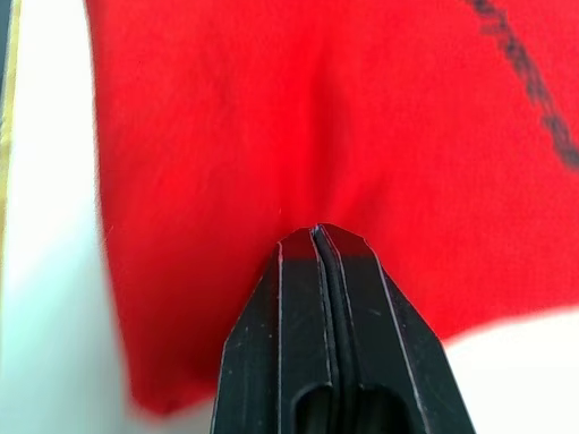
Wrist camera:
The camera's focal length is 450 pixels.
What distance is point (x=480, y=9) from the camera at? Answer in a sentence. It's 12.1 centimeters away.
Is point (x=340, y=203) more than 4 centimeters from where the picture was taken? yes
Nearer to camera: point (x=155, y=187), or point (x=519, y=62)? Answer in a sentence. The nearer one is point (x=155, y=187).
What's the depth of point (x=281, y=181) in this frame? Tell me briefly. Looks like 9.7 centimeters.
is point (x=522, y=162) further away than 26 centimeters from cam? no
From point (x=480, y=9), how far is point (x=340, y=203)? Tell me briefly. Around 7.2 centimeters, point to point.
